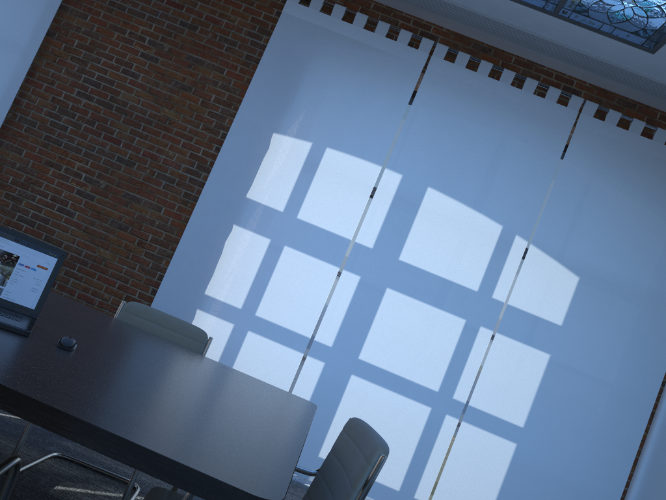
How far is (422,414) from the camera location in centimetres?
459

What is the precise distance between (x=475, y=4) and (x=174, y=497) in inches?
165

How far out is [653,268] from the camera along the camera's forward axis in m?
4.68

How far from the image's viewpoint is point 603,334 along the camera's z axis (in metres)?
4.63

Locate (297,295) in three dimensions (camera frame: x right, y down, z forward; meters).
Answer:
(-0.29, 0.19, 4.71)

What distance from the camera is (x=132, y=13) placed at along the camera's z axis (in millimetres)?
5069

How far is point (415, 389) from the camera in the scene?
15.1 feet

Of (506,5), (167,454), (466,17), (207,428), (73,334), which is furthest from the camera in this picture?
(466,17)

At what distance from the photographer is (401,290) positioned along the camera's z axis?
185 inches

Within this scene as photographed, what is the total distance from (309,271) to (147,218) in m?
1.46

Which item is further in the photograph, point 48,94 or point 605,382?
point 48,94

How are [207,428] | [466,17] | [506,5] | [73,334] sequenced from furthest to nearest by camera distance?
[466,17], [506,5], [73,334], [207,428]

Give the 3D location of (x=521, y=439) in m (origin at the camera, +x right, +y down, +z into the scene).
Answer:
(1.49, 1.32, 4.56)

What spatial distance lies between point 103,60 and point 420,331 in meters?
3.59

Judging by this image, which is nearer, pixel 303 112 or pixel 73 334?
pixel 73 334

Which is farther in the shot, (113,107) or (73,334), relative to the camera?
(113,107)

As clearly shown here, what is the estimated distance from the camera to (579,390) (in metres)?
4.59

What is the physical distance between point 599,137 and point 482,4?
4.77 ft

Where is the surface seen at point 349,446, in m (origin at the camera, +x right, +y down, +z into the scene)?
(0.06, 0.65, 2.18)

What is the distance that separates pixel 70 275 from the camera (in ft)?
15.9

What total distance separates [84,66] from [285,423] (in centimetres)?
421

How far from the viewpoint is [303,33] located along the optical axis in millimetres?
4940

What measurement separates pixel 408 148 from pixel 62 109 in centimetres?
300
